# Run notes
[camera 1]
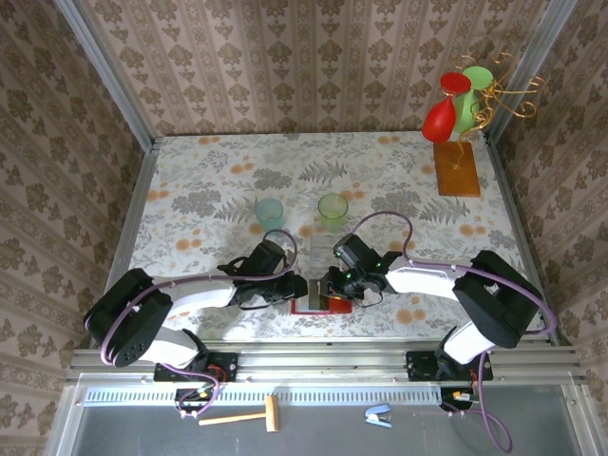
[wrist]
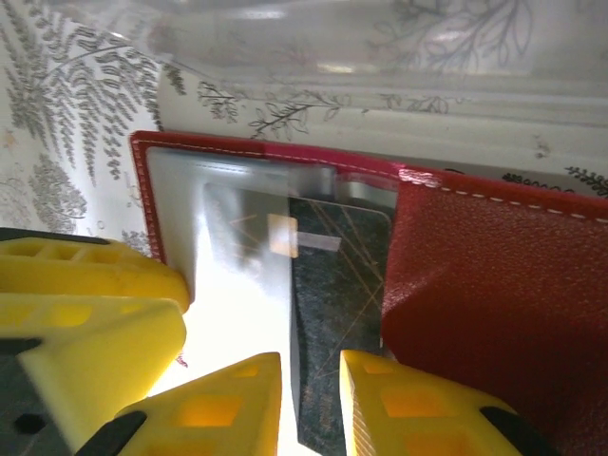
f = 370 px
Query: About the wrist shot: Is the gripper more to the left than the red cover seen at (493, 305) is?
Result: yes
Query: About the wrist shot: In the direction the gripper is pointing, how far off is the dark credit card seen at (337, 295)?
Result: approximately 0.007m
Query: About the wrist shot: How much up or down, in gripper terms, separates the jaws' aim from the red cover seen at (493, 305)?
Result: up: 0.028m
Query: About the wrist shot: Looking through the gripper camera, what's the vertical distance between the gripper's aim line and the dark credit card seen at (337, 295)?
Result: up: 0.017m
